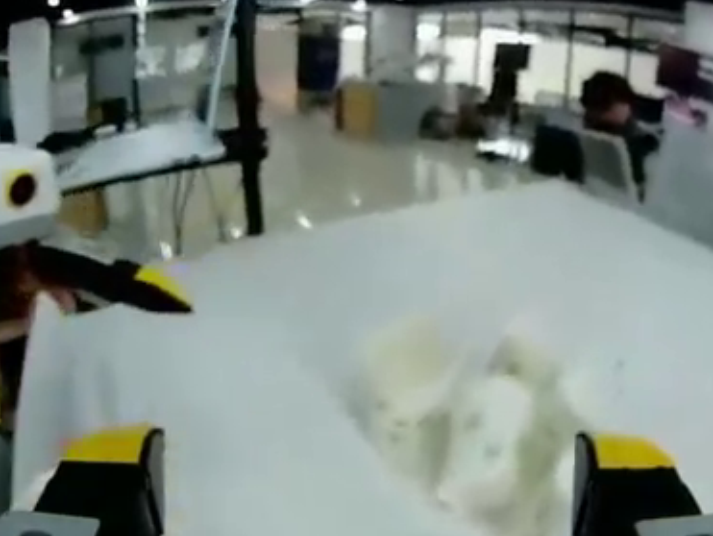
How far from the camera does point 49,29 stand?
12.475 ft

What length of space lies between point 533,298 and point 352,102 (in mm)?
5028

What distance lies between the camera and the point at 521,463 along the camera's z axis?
0.230 m

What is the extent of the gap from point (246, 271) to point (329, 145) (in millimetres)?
4535

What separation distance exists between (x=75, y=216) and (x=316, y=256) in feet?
4.959

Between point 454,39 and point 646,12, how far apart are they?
2709 millimetres

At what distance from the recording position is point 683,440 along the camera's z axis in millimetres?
269

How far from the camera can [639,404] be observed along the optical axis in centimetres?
32.1

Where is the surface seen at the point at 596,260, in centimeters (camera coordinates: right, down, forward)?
(40.6, -1.1, 60.7)

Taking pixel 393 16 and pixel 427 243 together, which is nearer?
pixel 427 243

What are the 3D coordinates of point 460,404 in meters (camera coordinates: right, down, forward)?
(0.072, 0.095, 0.267)

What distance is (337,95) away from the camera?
524.0 centimetres

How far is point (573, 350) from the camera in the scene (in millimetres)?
403

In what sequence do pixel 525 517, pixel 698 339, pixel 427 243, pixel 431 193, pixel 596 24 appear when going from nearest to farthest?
pixel 525 517 < pixel 698 339 < pixel 427 243 < pixel 431 193 < pixel 596 24

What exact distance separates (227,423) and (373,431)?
12.3 cm

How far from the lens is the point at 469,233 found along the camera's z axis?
0.686 m

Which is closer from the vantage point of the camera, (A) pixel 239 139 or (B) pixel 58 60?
(A) pixel 239 139

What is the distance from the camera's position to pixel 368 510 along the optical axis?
0.822 ft

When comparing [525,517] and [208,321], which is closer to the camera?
[525,517]

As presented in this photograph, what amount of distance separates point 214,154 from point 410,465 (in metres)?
0.470

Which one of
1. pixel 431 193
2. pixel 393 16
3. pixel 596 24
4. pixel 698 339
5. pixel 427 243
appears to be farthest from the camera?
pixel 393 16

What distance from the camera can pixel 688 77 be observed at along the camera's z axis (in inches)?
70.16

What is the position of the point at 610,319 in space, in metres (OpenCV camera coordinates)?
(0.328, 0.070, 0.453)
